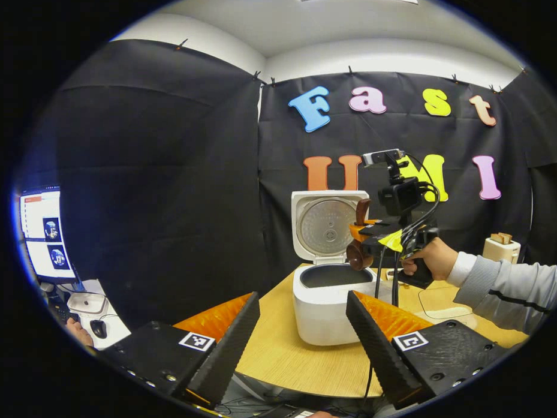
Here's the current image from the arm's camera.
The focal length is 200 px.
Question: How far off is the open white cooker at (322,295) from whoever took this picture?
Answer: Roughly 31.0 cm.

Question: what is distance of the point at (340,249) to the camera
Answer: It's about 56.3 cm away.

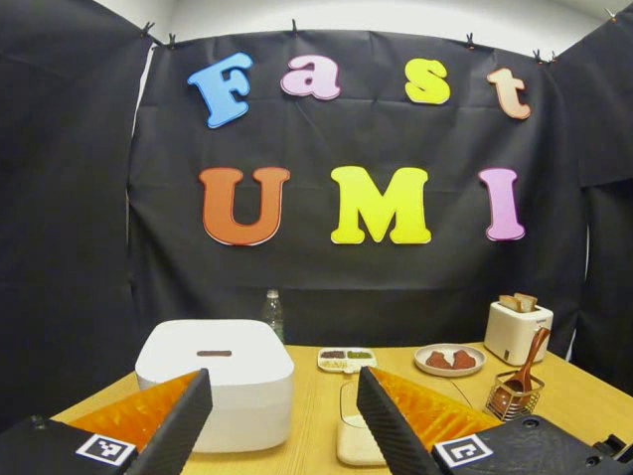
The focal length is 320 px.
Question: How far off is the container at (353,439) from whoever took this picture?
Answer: Roughly 38.6 cm.

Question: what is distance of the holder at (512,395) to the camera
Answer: It's about 39.6 cm away.

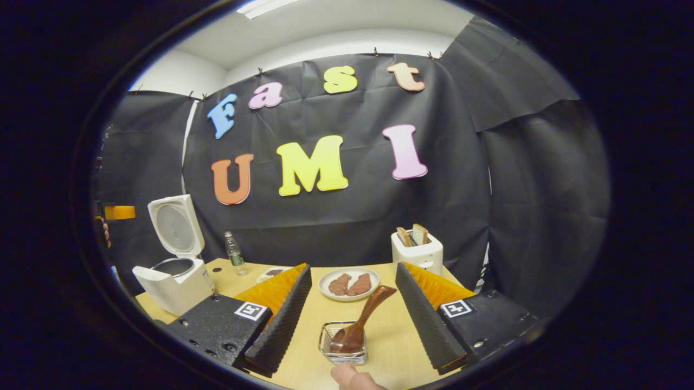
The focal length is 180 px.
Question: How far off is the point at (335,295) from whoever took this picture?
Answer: Roughly 45.5 cm.

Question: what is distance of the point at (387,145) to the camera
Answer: It's about 77.7 cm away.

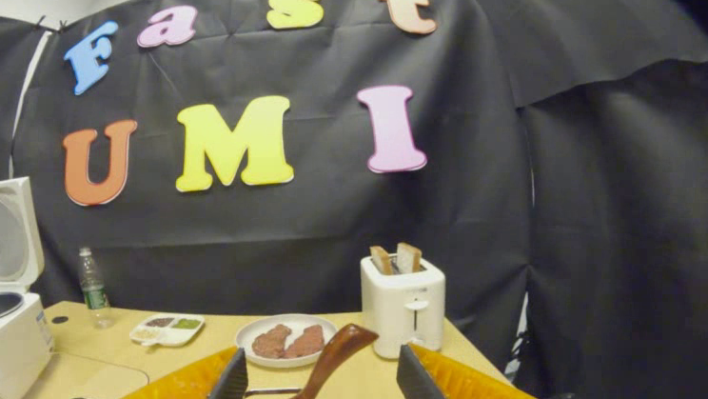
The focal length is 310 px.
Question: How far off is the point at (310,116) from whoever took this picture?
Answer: Roughly 85.5 cm.

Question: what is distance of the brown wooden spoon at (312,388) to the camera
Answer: It's about 23.2 cm away.

